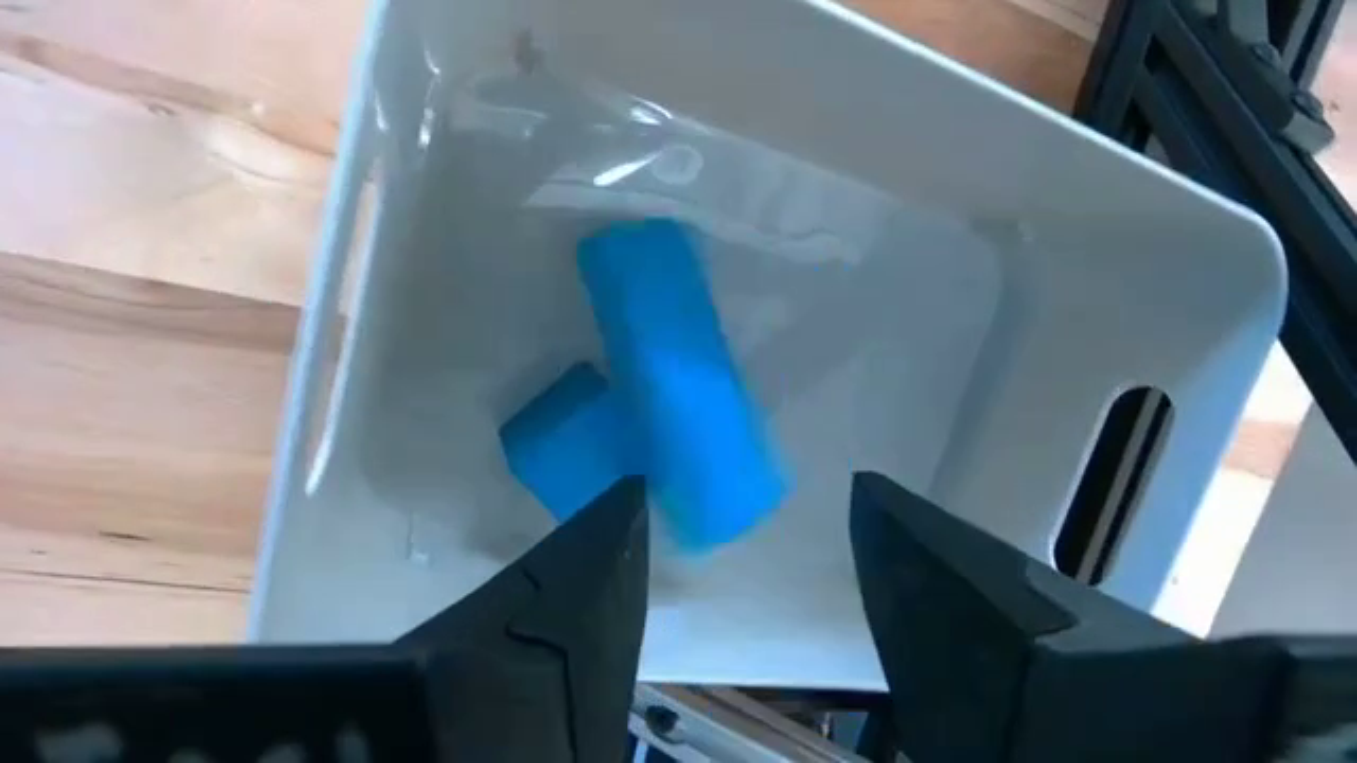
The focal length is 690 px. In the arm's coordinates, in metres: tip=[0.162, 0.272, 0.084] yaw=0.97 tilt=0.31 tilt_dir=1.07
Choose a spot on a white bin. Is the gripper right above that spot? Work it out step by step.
White bin: pixel (1082, 276)
Going straight down, the gripper lands at: (671, 396)
Gap right in the picture ~ 0.129 m
Gap up in the picture ~ 0.017 m
Picture right, in the arm's axes = (cos(yaw), sin(yaw)) = (cos(0.97), sin(0.97)) = (0.565, 0.825)
Picture up, in the arm's axes = (-sin(yaw), cos(yaw)) = (-0.825, 0.565)
Move = gap right * picture right + gap up * picture up = 0.129 * (0.565, 0.825) + 0.017 * (-0.825, 0.565) = (0.059, 0.116) m
Target = tip + move = (0.162, 0.272) + (0.059, 0.116) = (0.221, 0.388) m
Length of the move = sqrt(0.059**2 + 0.116**2) = 0.130 m
Lined up (within 0.02 m)? 0.130 >= 0.02, so no
